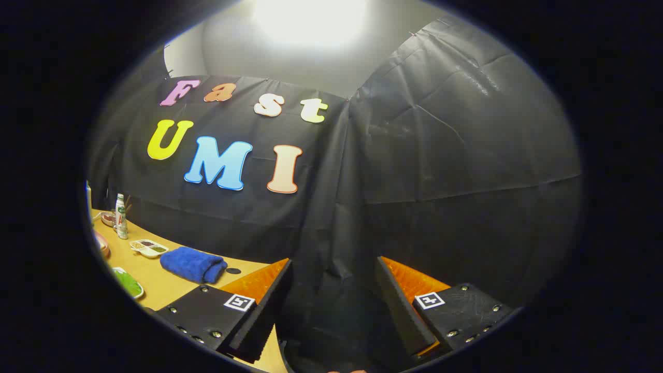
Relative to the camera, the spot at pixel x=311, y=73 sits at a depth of 564 mm.
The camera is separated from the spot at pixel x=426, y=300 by 57 mm.
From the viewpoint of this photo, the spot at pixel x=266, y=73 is 562 mm away.
